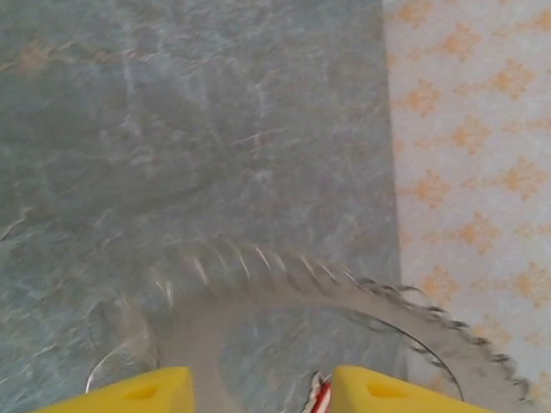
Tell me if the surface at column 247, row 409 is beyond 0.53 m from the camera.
No.

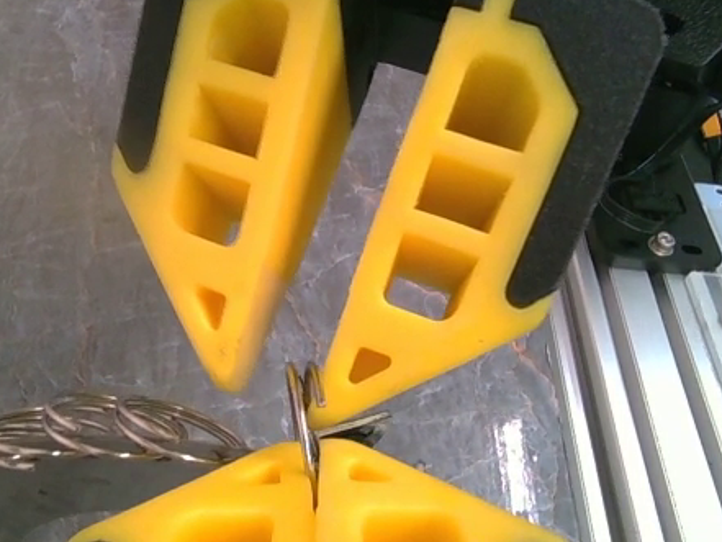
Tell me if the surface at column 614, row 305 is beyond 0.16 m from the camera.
Yes.

